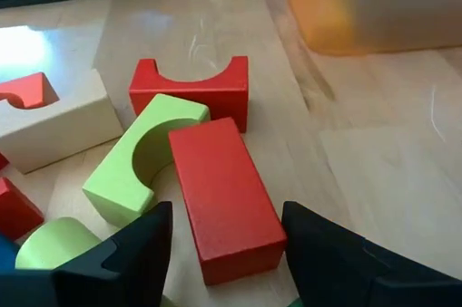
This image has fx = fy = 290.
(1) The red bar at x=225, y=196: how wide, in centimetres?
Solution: 2.9 cm
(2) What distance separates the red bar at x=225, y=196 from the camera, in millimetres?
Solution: 105 mm
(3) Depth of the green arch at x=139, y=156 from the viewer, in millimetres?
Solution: 129 mm
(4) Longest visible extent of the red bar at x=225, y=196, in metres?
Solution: 0.064 m
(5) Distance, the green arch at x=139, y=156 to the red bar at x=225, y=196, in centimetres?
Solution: 4.5 cm
